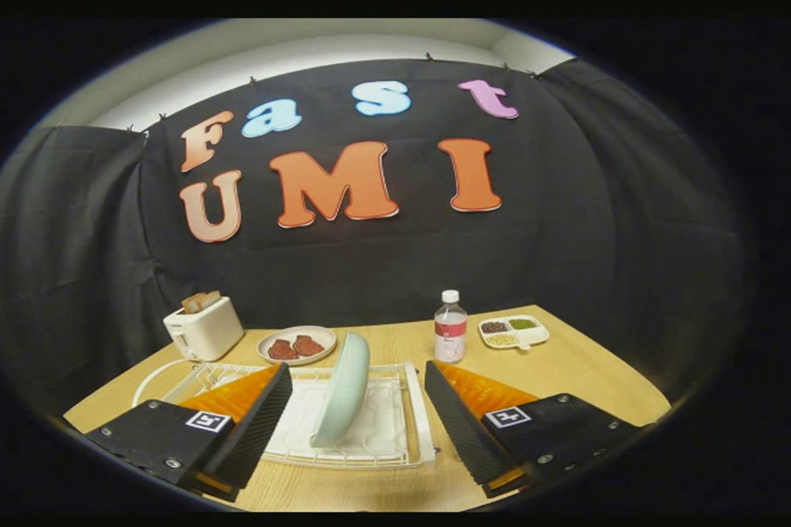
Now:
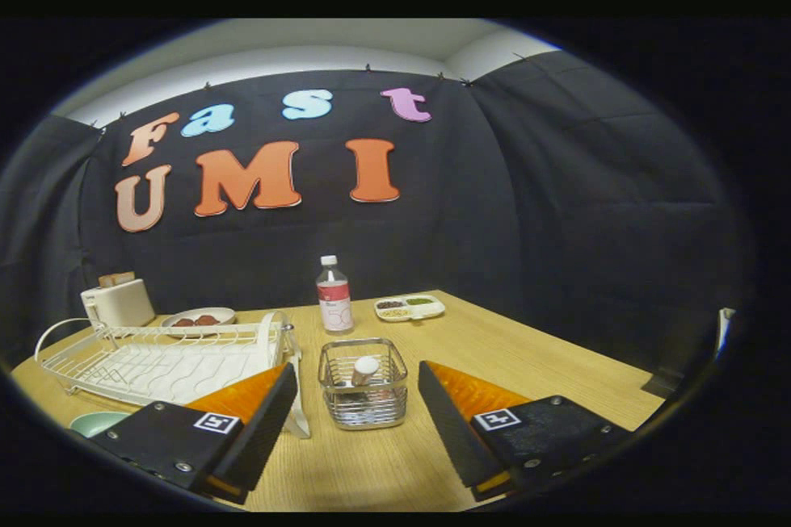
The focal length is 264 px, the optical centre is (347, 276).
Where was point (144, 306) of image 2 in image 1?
[233, 325]
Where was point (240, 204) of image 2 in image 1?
[330, 214]
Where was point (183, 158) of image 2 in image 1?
[253, 162]
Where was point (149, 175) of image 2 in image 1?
[217, 181]
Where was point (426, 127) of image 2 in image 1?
[516, 124]
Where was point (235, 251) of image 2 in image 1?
[328, 265]
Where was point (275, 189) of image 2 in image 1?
[367, 197]
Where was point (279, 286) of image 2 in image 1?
[377, 301]
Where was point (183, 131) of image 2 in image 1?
[244, 131]
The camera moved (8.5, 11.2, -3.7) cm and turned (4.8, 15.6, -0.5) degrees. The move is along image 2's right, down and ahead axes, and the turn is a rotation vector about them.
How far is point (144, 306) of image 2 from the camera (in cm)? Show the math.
Match in image 1: (233, 325)
Lens distortion: too large to triangulate
Depth by eye ≈ 60.2 cm
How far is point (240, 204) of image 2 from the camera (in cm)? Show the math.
Match in image 1: (330, 214)
Lens distortion: too large to triangulate
Depth by eye ≈ 72.6 cm
